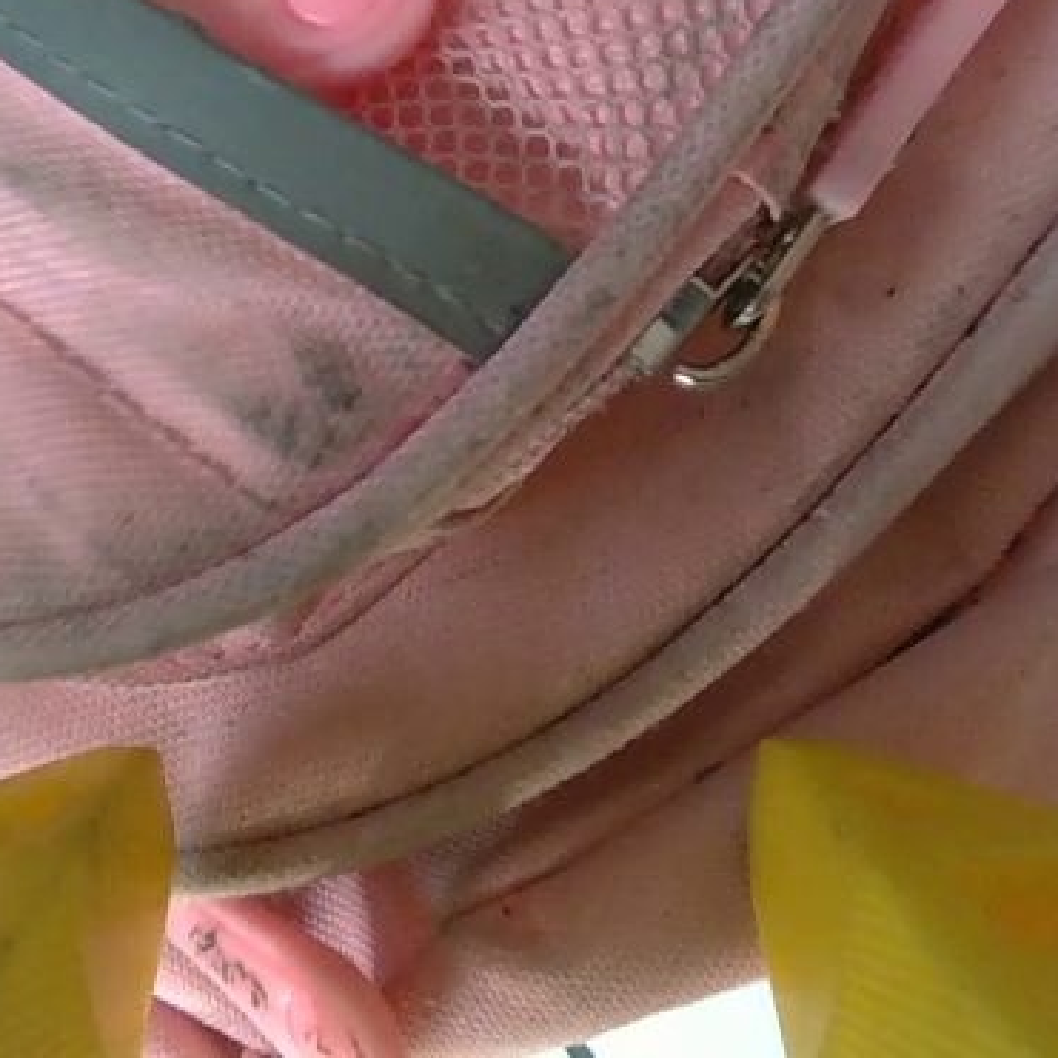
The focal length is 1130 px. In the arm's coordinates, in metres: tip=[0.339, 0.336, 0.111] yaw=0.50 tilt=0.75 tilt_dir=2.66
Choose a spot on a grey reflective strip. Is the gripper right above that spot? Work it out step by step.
Grey reflective strip: pixel (295, 166)
Where the gripper would land: (464, 797)
Error right in the image ≈ -0.002 m
Error up in the image ≈ 0.049 m
Image right, in the arm's axes = (cos(yaw), sin(yaw)) = (cos(0.50), sin(0.50)) = (0.878, 0.479)
Image up, in the arm's axes = (-sin(yaw), cos(yaw)) = (-0.479, 0.878)
Move = error right × image right + error up × image up = -0.002 × (0.878, 0.479) + 0.049 × (-0.479, 0.878) = (-0.025, 0.042) m
Target = tip + move = (0.339, 0.336) + (-0.025, 0.042) = (0.314, 0.378) m
Distance to move = √((-0.025)² + 0.042²) = 0.049 m
Lined up (within 0.02 m)? 0.049 ≥ 0.02, so no
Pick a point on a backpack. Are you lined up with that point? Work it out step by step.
Backpack: pixel (440, 266)
Where the gripper would land: (464, 797)
Error right in the image ≈ 0.008 m (as if seen from straight overhead; perspective puts the point's pixel left of the landing spot)
Error up in the image ≈ 0.040 m
Image right, in the arm's axes = (cos(yaw), sin(yaw)) = (cos(0.50), sin(0.50)) = (0.878, 0.479)
Image up, in the arm's axes = (-sin(yaw), cos(yaw)) = (-0.479, 0.878)
Move = error right × image right + error up × image up = 0.008 × (0.878, 0.479) + 0.040 × (-0.479, 0.878) = (-0.012, 0.039) m
Target = tip + move = (0.339, 0.336) + (-0.012, 0.039) = (0.327, 0.375) m
Distance to move = √((-0.012)² + 0.039²) = 0.041 m
Lined up (within 0.02 m)? 0.041 ≥ 0.02, so no
